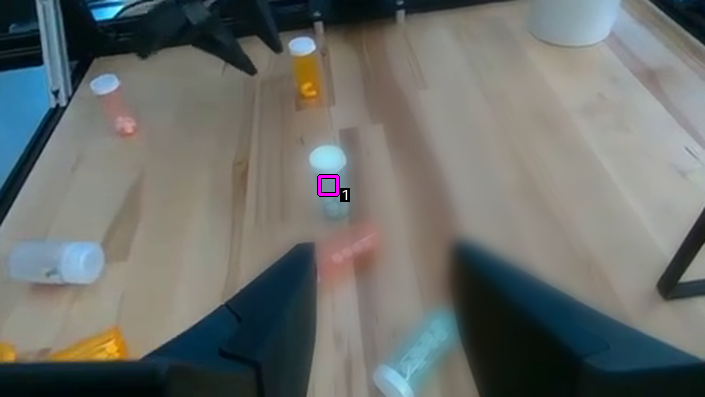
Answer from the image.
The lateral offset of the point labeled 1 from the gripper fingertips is 0.025 m left.
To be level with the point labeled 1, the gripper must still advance 0.247 m.
